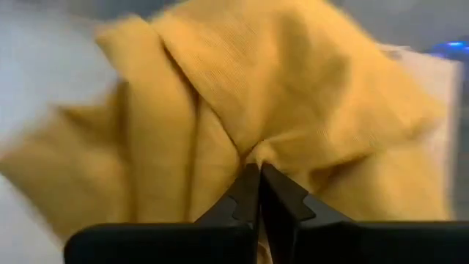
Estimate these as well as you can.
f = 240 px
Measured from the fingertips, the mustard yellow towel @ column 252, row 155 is 1 cm away.
